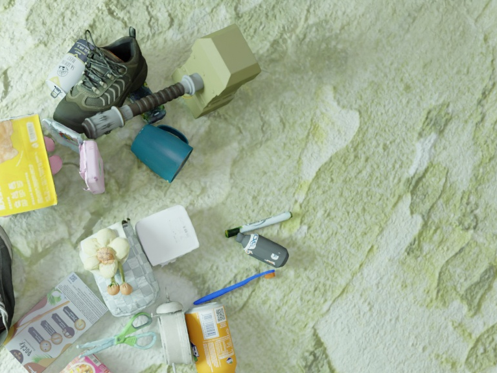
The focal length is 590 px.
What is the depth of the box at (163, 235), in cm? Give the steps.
Edges: (142, 246), (192, 224)
Physical span ≈ 10.9 cm
Span in the image = √((192 - 142)² + (246 - 224)²) = 55 px
Depth = focal length × physical span / span in the image = 590 × 10.9 / 55 = 116.9 cm
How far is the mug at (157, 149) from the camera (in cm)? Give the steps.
Edges: (138, 132), (184, 164)
Physical span ≈ 11.0 cm
Span in the image = √((184 - 138)² + (164 - 132)²) = 56 px
Depth = focal length × physical span / span in the image = 590 × 11.0 / 56 = 115.9 cm
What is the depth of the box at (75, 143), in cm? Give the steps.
Edges: (48, 118), (100, 193)
Physical span ≈ 16.6 cm
Span in the image = √((100 - 48)² + (193 - 118)²) = 91 px
Depth = focal length × physical span / span in the image = 590 × 16.6 / 91 = 107.6 cm
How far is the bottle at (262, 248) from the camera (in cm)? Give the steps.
Edges: (236, 235), (287, 261)
Physical span ≈ 11.4 cm
Span in the image = √((287 - 236)² + (261 - 235)²) = 57 px
Depth = focal length × physical span / span in the image = 590 × 11.4 / 57 = 118.0 cm
